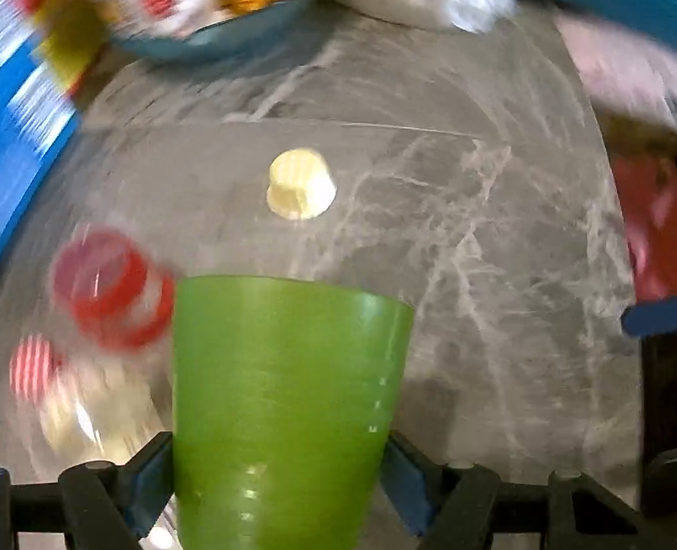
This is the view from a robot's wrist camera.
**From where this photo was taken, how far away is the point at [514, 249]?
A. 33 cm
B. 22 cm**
A

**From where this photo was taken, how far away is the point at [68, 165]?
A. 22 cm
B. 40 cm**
B

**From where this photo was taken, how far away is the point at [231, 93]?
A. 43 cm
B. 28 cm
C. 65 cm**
A

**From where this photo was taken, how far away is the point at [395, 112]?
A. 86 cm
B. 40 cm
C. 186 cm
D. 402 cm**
B

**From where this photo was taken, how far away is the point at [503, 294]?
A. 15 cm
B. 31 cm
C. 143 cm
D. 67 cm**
B

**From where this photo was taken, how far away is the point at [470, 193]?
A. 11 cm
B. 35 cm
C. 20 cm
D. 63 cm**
B

